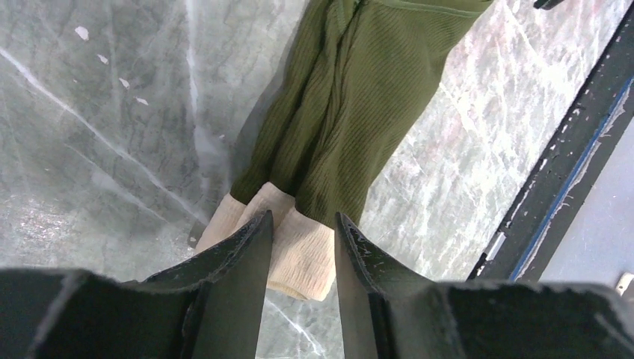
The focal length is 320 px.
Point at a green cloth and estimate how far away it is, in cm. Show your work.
Position in the image: (375, 45)
Endpoints: (290, 56), (409, 128)
Apparent span = sqrt((409 - 290)^2 + (128 - 56)^2) = 139 px
Real span ≈ 7.6 cm
Depth = focal length * real span / apparent span = 320 * 7.6 / 139 = 17.5 cm
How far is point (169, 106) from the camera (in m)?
0.14
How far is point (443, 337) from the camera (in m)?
0.03
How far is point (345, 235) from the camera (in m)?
0.11
